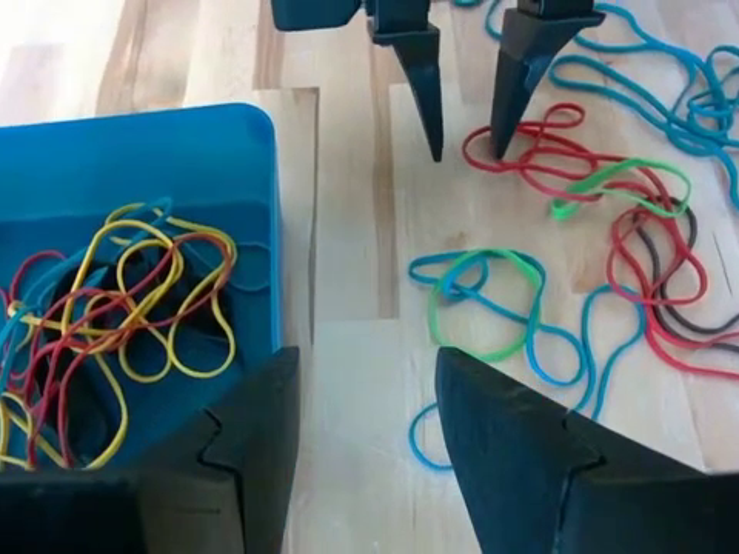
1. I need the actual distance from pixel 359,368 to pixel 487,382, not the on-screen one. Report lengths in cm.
It comes to 16.1 centimetres.
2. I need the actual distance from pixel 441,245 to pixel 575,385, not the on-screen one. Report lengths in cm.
It comes to 9.4 centimetres.
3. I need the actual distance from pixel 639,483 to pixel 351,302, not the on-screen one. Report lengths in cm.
It comes to 21.1 centimetres.
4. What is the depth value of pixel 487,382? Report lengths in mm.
Close to 88 millimetres.
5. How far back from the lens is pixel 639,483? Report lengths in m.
That's 0.050 metres.
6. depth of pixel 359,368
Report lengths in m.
Approximately 0.245 metres.
